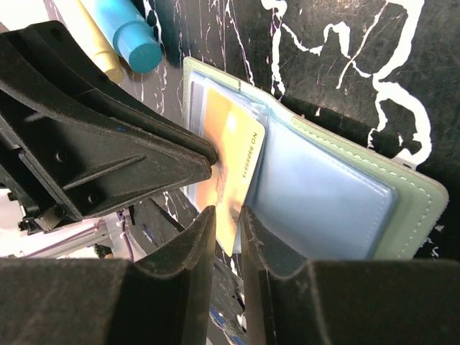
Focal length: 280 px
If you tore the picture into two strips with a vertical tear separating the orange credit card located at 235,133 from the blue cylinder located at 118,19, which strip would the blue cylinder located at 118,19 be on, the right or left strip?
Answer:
left
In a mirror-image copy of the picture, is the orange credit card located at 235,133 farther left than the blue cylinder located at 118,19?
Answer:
yes
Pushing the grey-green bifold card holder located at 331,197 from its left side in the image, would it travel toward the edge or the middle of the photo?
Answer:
the edge
